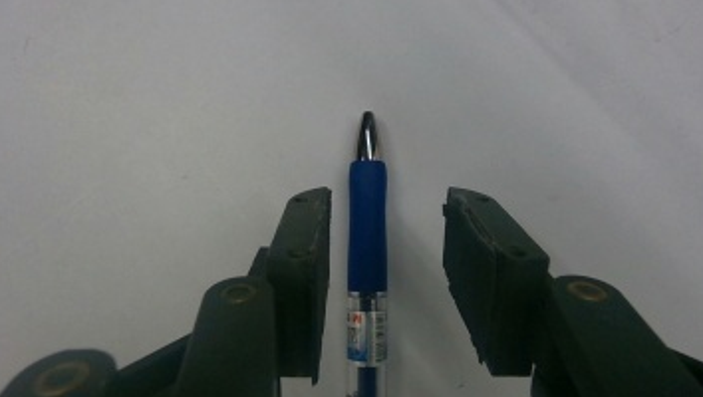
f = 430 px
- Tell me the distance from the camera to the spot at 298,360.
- Estimated at 0.075 meters.
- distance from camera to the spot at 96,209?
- The depth is 0.141 meters.
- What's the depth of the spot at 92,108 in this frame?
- The depth is 0.145 meters.
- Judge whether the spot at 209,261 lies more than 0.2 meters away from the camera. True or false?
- False
